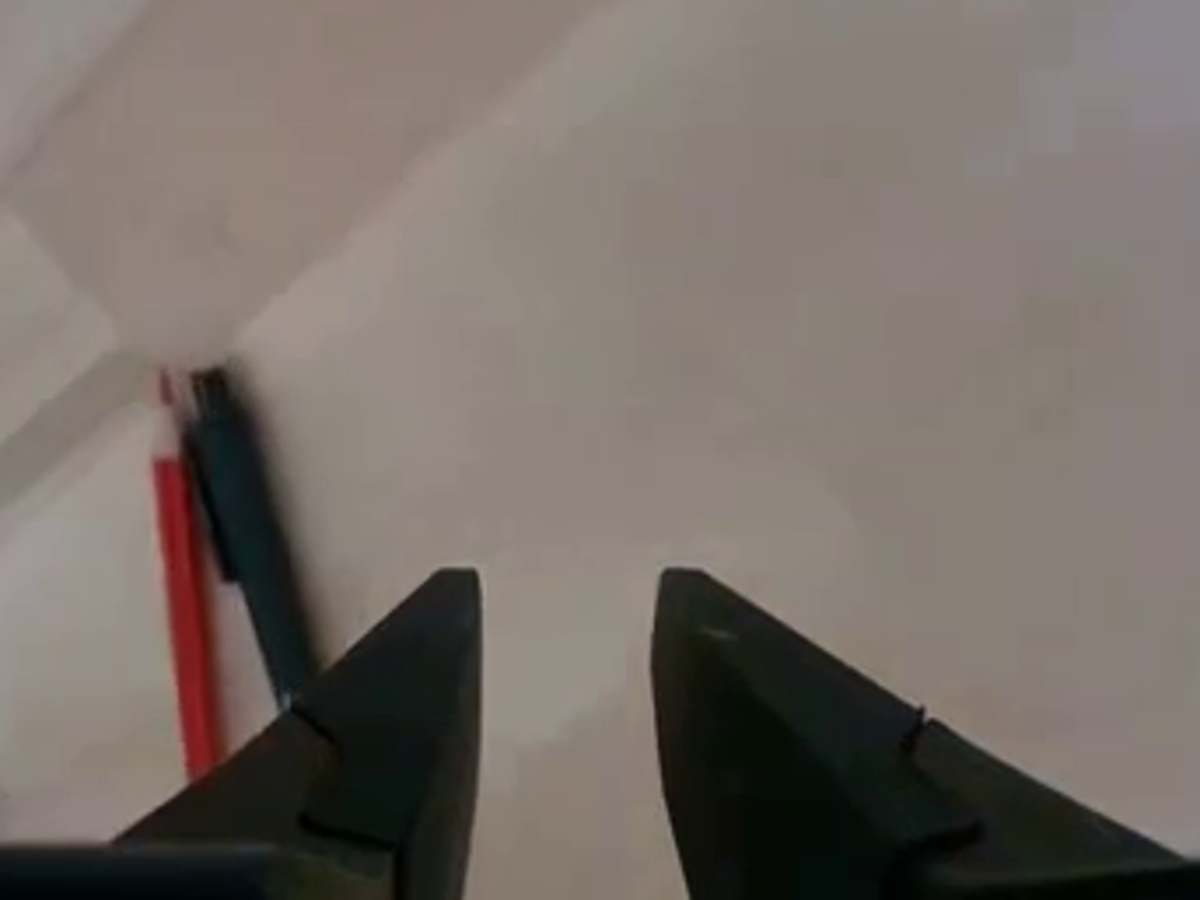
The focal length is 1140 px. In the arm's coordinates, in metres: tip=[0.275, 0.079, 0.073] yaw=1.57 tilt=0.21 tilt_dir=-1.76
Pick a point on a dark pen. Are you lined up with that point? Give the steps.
Dark pen: pixel (243, 513)
Going straight down, the gripper lands at: (633, 395)
Offset right in the picture ~ -0.070 m
Offset up in the picture ~ -0.025 m
Picture right, in the arm's axes = (cos(yaw), sin(yaw)) = (cos(1.57), sin(1.57)) = (0.001, 1.000)
Picture up, in the arm's axes = (-sin(yaw), cos(yaw)) = (-1.000, 0.001)
Move = offset right * picture right + offset up * picture up = -0.070 * (0.001, 1.000) + (-0.025) * (-1.000, 0.001) = (0.025, -0.070) m
Goal = tip + move = (0.275, 0.079) + (0.025, -0.070) = (0.300, 0.009) m
Distance to move = sqrt(0.025**2 + (-0.070)**2) = 0.074 m
Lined up (within 0.02 m)? 0.074 >= 0.02, so no
